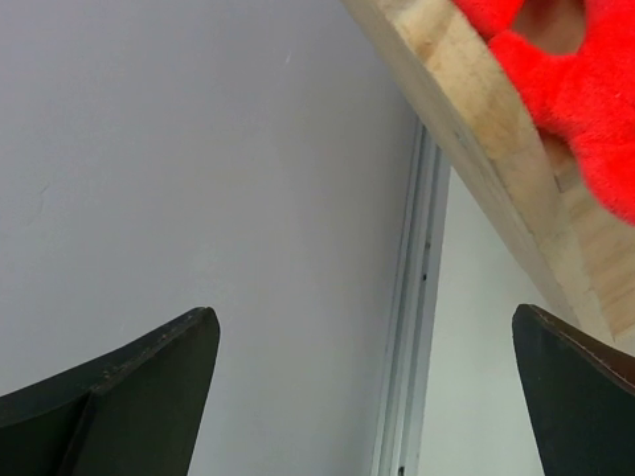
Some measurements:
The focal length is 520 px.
<question>Compute the depth of the spot at 344,324 in camera coordinates.
(A) 60 cm
(B) 29 cm</question>
<answer>A</answer>
<question>From this vantage point, how far off is the spot at 185,259?
(A) 29 cm
(B) 60 cm
(C) 20 cm
(D) 42 cm</question>
<answer>D</answer>
<question>Which one is closer to the lens, the spot at 548,399 or the spot at 229,220, in this image?
(A) the spot at 548,399
(B) the spot at 229,220</question>
<answer>A</answer>
<question>What's the distance to the spot at 214,434 from the camera position?
(A) 43 cm
(B) 26 cm</question>
<answer>A</answer>
<question>please estimate depth for the spot at 56,242
(A) 73 cm
(B) 34 cm</question>
<answer>B</answer>
